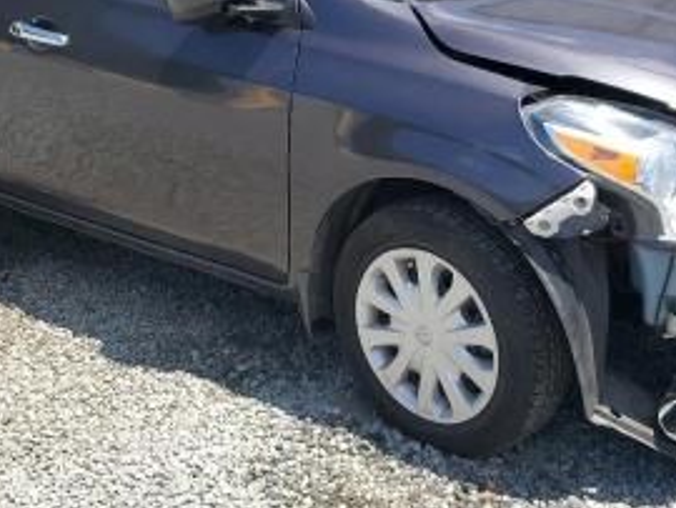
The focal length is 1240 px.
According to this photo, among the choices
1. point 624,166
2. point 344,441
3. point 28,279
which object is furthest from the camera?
point 28,279

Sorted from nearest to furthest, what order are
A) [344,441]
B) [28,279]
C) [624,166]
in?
[624,166] < [344,441] < [28,279]

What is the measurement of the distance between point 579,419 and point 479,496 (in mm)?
465

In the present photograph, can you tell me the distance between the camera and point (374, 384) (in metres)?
3.28

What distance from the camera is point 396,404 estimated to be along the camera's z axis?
3232mm

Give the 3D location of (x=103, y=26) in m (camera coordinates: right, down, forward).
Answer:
(-0.67, -0.66, 3.58)

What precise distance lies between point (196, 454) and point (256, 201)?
68cm

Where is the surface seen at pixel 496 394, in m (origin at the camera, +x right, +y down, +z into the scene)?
(0.38, 0.33, 3.00)

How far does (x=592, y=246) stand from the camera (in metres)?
2.87

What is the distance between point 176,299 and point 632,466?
64.3 inches

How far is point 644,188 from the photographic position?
9.02 feet

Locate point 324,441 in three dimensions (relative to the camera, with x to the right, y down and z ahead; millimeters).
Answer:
(-33, 478, 3245)

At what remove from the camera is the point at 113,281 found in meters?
4.23

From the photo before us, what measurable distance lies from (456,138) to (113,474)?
1.17 metres

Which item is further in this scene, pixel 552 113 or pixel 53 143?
pixel 53 143

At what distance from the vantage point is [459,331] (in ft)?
9.96

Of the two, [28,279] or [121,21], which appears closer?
[121,21]

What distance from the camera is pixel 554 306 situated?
113 inches

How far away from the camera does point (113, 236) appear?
3.80 metres

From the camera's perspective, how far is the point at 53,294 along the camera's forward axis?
4138mm

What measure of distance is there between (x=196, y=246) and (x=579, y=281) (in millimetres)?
1202

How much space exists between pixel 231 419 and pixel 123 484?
1.24 feet
